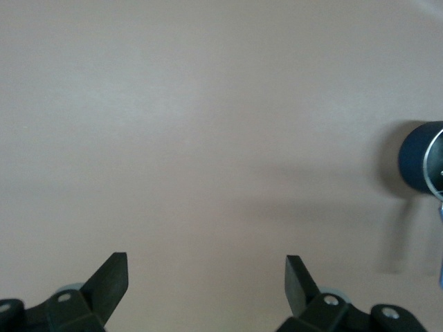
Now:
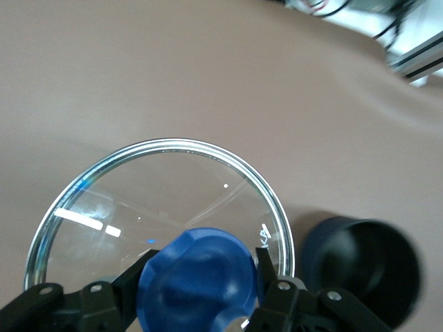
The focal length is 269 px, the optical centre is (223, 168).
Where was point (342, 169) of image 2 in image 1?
[425, 84]
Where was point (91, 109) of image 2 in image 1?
[217, 87]
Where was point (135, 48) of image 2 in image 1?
[237, 27]
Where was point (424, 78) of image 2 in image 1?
out of view
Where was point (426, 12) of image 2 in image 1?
out of view
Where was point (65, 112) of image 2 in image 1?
[200, 95]
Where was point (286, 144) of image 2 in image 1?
[375, 75]
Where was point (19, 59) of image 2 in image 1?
[155, 63]
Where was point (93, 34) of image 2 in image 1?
[202, 26]
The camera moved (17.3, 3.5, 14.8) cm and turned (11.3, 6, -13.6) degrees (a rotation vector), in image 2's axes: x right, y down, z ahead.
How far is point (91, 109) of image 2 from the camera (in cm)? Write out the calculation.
Same point in image 1: (217, 87)
Lens distortion: small
Corrected for the turn = (217, 87) rotated by (-11.3, -6, 13.6) degrees = (202, 139)
Shift in x = 202 - 91 = 111 px
Pixels from centre = 202 - 223 = -21 px
Depth = (focal length · move right - pixels from centre · move ahead) / shift = (269 · 17.3 - (-21) · 14.8) / 111 = (4653.7 - (-310.8)) / 111 = 4964.5 / 111 = 44.7 cm
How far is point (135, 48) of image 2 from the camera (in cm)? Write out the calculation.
Same point in image 1: (237, 27)
Lens distortion: small
Corrected for the turn = (237, 27) rotated by (-11.3, -6, 13.6) degrees = (233, 92)
Shift in x = 233 - 135 = 98 px
Pixels from centre = 233 - 223 = 10 px
Depth = (focal length · move right - pixels from centre · move ahead) / shift = (269 · 17.3 - 10 · 14.8) / 98 = (4653.7 - 148) / 98 = 4505.7 / 98 = 46.0 cm
